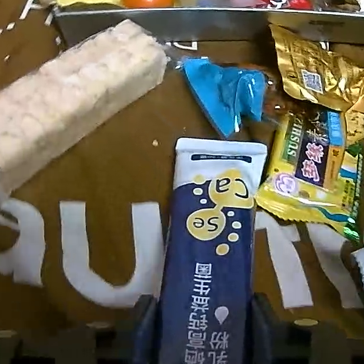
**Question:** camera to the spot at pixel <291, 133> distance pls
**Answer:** 226 millimetres

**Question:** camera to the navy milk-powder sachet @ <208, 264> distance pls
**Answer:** 156 millimetres

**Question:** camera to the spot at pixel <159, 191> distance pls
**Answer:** 199 millimetres

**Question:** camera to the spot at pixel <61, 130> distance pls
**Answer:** 193 millimetres

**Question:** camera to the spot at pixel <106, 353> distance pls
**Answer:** 97 millimetres

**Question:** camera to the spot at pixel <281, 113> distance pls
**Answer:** 232 millimetres

